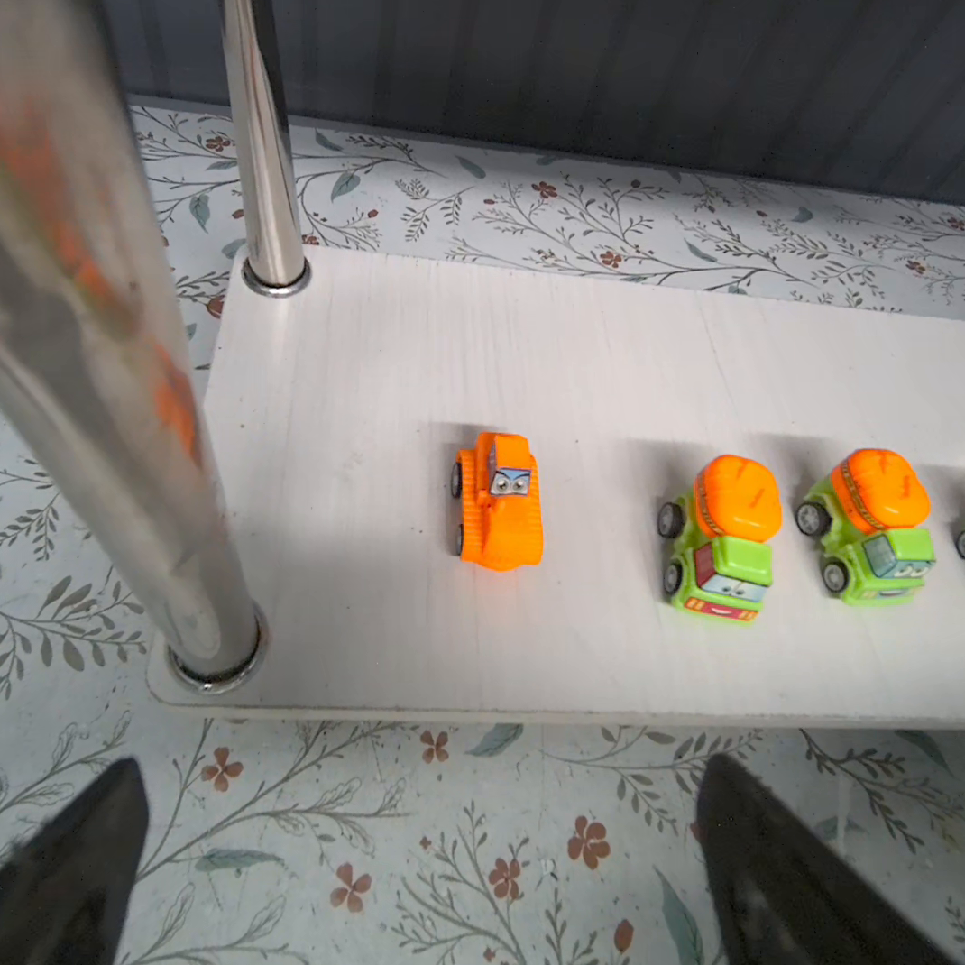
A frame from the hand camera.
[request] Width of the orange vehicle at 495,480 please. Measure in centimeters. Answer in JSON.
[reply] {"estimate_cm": 2.7}
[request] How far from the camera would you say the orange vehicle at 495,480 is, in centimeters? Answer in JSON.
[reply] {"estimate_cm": 20.6}
